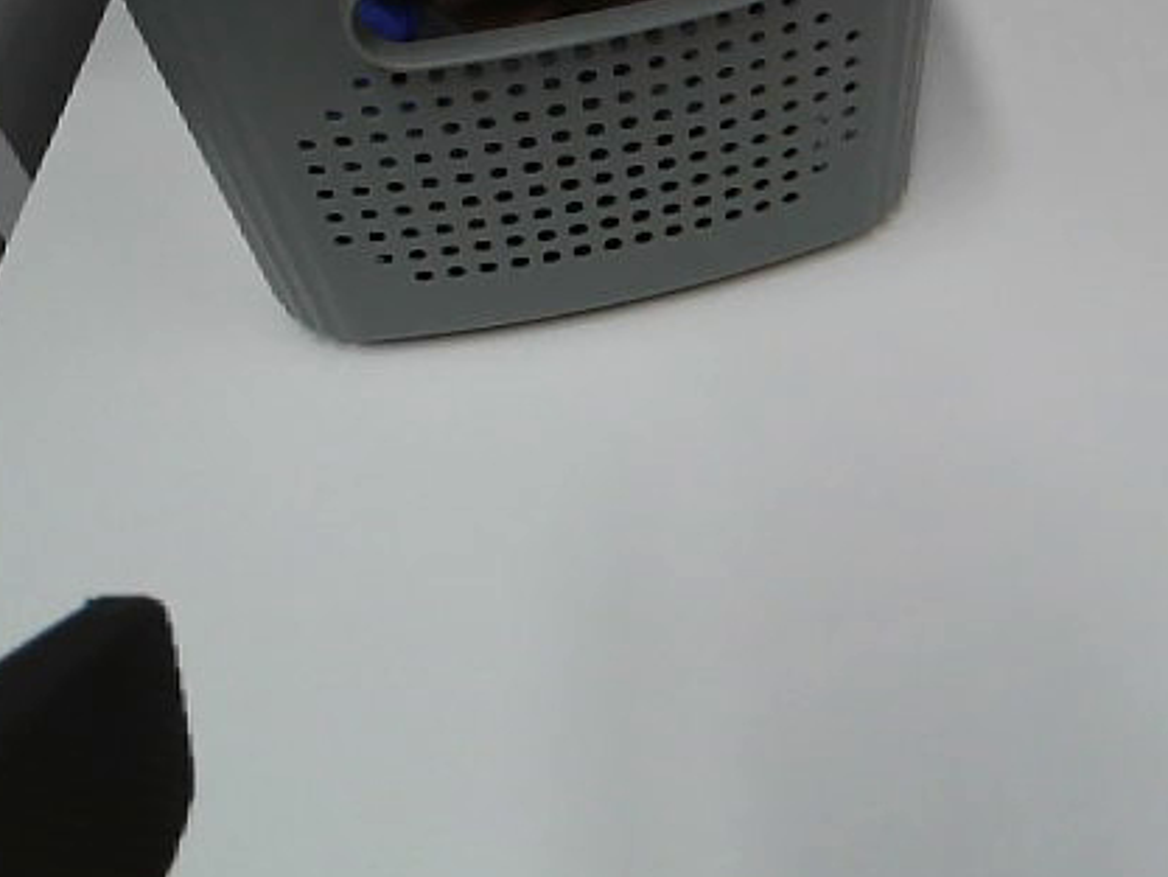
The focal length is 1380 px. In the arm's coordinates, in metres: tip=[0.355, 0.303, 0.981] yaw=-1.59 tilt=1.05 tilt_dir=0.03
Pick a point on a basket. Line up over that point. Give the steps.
Basket: at (612, 177)
Going straight down, the gripper lands: below the picture
Error right in the picture ~ -0.043 m
Error up in the picture ~ 0.254 m
Picture right, in the arm's axes = (cos(yaw), sin(yaw)) = (cos(-1.59), sin(-1.59)) = (-0.019, -1.000)
Picture up, in the arm's axes = (-sin(yaw), cos(yaw)) = (1.000, -0.019)
Move = error right * picture right + error up * picture up = -0.043 * (-0.019, -1.000) + 0.254 * (1.000, -0.019) = (0.255, 0.038) m
New position = tip + move = (0.355, 0.303) + (0.255, 0.038) = (0.610, 0.341) m
Length of the move = sqrt(0.255**2 + 0.038**2) = 0.258 m
Lined up before the move (within 0.02 m)? 0.258 >= 0.02, so no
